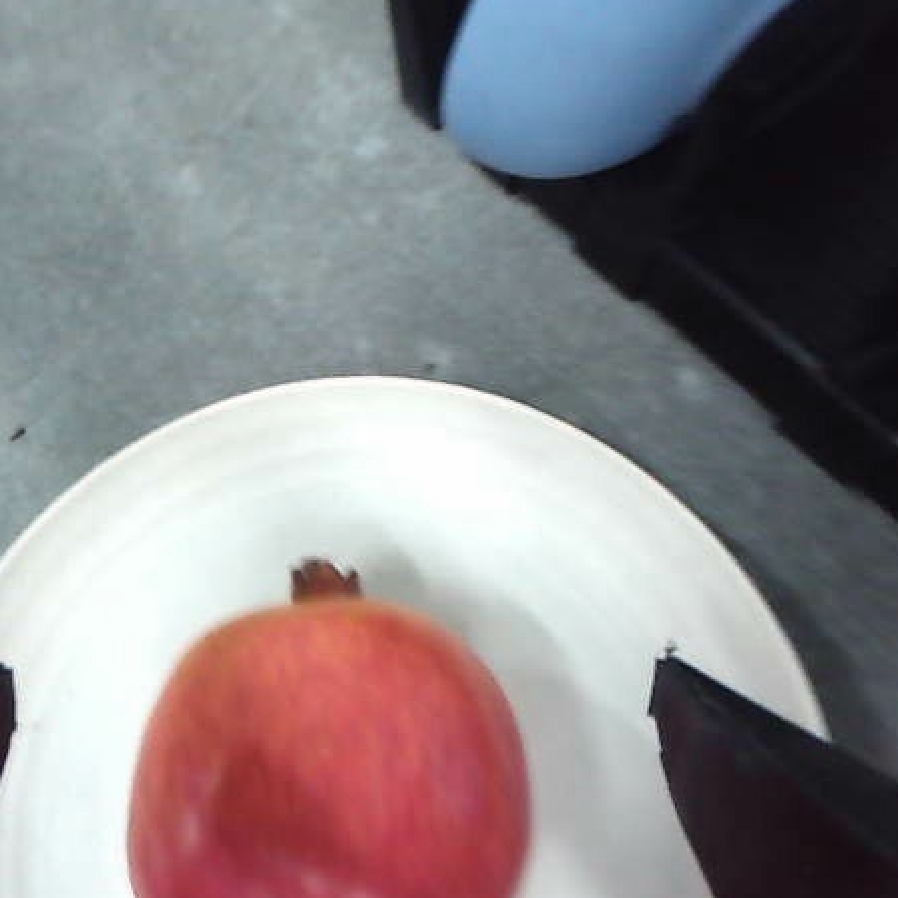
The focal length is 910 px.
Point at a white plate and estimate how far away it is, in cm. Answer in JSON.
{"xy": [479, 477], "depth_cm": 22.6}
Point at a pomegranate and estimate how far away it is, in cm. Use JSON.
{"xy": [330, 786], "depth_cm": 14.1}
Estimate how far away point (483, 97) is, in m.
0.162
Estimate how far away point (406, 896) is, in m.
0.138
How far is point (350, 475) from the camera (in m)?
0.233
